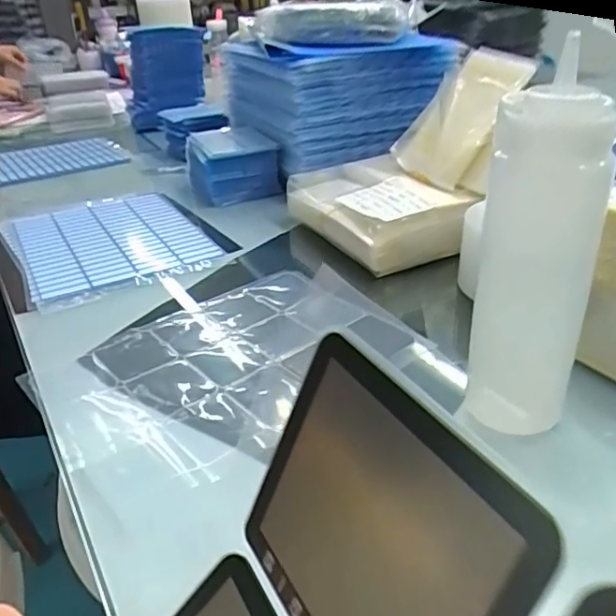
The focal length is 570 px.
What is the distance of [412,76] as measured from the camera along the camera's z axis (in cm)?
72.7

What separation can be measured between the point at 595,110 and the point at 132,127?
104.2cm

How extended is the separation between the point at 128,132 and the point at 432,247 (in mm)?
825

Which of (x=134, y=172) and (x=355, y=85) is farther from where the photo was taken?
(x=134, y=172)

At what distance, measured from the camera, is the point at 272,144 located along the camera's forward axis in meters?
0.746

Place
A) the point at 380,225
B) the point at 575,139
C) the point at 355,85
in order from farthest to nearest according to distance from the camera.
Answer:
the point at 355,85 > the point at 380,225 > the point at 575,139

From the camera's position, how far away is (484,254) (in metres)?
0.339

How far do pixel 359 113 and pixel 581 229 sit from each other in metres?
0.469

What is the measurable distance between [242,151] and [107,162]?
362 millimetres

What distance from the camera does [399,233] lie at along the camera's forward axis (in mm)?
568

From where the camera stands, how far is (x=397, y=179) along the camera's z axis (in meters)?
0.648

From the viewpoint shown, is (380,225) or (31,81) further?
(31,81)

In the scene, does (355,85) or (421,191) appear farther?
(355,85)

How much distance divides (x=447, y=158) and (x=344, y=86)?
193 mm

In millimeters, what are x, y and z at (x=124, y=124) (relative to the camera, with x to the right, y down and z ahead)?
(-376, -376, 1175)

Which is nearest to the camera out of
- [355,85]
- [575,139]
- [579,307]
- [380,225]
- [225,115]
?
[575,139]

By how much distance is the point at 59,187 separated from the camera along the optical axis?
0.905m

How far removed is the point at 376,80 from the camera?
0.710 m

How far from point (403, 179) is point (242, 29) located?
2.230ft

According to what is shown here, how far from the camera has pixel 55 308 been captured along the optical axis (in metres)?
0.551

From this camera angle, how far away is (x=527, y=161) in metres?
0.308

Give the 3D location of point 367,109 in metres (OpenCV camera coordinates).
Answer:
(0.075, -0.253, 0.730)

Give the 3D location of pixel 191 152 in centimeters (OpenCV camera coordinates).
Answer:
(-16.9, -22.6, 83.3)
